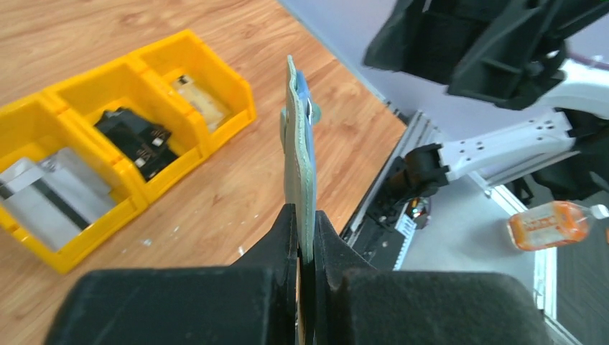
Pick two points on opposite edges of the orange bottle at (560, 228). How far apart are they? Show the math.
Actual size ≈ 10.4 cm
Opposite edges: (553, 201), (564, 244)
Size in the image = √((564 − 553)² + (244 − 201)²) = 44 px
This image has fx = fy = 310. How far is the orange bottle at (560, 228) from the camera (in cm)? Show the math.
Distance from the camera = focal length × actual size ÷ size in the image = 310 × 10.4 ÷ 44 = 73.3 cm
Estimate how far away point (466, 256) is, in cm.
71.5
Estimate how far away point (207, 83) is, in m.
0.556
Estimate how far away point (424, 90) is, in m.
0.841
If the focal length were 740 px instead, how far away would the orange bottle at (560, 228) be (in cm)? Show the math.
Distance from the camera = focal length × actual size ÷ size in the image = 740 × 10.4 ÷ 44 = 174.9 cm
